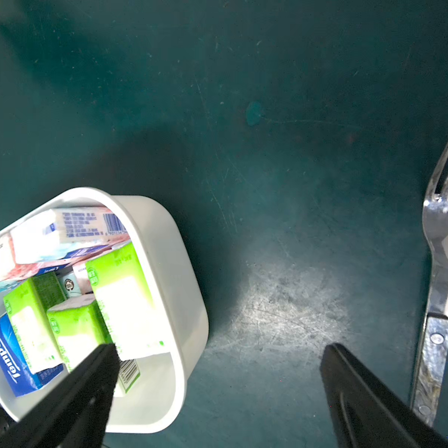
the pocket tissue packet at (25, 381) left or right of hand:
left
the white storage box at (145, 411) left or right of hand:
left
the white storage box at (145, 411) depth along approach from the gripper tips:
4.5 centimeters
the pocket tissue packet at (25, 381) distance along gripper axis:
8.9 centimeters
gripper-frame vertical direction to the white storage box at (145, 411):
down
